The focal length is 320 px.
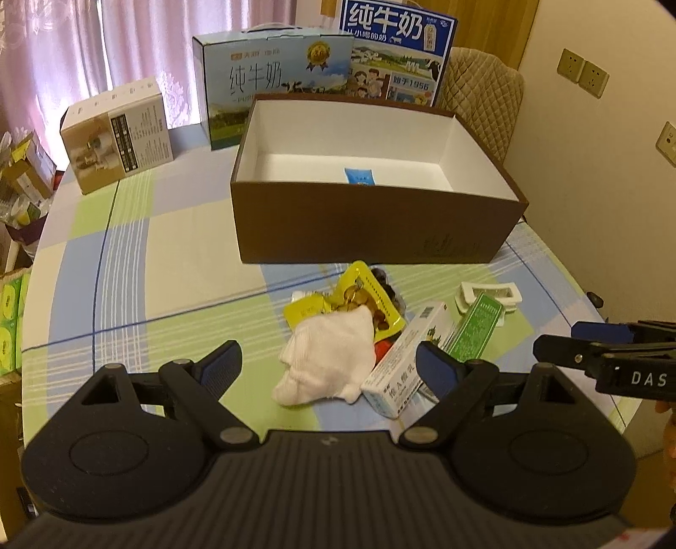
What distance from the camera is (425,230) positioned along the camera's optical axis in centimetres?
34.5

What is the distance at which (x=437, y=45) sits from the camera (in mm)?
480

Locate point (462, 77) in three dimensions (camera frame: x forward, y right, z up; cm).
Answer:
(66.4, 35.1, 50.3)

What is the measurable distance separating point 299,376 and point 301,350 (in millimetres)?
21

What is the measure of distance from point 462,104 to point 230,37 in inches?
24.31

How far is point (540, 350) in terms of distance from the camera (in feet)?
0.564

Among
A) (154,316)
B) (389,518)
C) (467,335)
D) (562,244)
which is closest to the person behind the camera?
(389,518)

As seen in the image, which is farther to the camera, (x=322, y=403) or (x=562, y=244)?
(x=562, y=244)

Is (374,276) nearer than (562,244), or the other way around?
(374,276)

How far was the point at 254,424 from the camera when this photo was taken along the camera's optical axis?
0.255 meters

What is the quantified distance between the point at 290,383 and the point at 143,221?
1.058ft

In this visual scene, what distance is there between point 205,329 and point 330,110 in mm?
373

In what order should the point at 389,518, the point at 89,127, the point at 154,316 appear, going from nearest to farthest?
the point at 389,518 → the point at 154,316 → the point at 89,127

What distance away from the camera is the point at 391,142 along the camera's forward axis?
1.679 ft

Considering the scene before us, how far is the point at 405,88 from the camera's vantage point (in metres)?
0.570

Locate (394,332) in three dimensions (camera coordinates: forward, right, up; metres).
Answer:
(0.299, 0.063, -0.063)

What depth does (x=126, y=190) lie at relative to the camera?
430 mm

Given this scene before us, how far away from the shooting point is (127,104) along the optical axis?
1.189 ft

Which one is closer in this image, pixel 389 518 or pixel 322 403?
pixel 389 518

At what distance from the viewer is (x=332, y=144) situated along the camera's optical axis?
0.510m

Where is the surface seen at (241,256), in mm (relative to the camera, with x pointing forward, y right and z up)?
(356, -102, 14)

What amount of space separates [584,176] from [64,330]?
1.198 meters

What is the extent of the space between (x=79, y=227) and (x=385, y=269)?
0.461m
